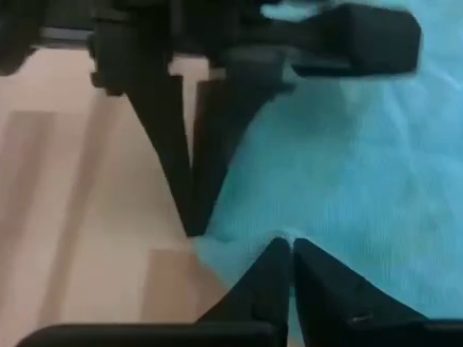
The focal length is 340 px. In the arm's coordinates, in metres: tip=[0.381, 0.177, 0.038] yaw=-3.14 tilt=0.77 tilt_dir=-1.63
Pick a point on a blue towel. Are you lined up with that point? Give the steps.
Blue towel: pixel (406, 169)
Where the gripper would land if lowered vertically: (272, 278)
Error right in the picture: about 0.074 m
Error up in the picture: about 0.060 m
Picture right, in the arm's axes = (cos(yaw), sin(yaw)) = (cos(-3.14), sin(-3.14)) = (-1.000, -0.002)
Picture up, in the arm's axes = (-sin(yaw), cos(yaw)) = (0.002, -1.000)
Move = error right * picture right + error up * picture up = 0.074 * (-1.000, -0.002) + 0.060 * (0.002, -1.000) = (-0.074, -0.060) m
Target = tip + move = (0.381, 0.177) + (-0.074, -0.060) = (0.307, 0.117) m
Distance to move = sqrt((-0.074)^2 + (-0.060)^2) = 0.095 m
Lined up (within 0.02 m)? 0.095 >= 0.02, so no
